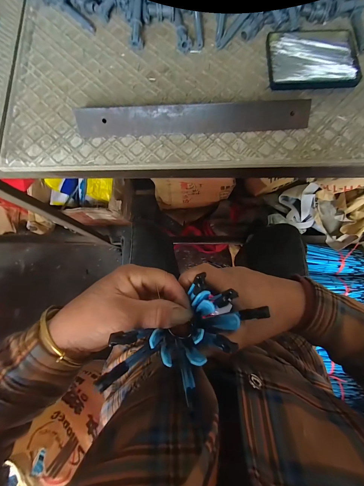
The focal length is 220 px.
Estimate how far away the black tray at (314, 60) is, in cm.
33.3
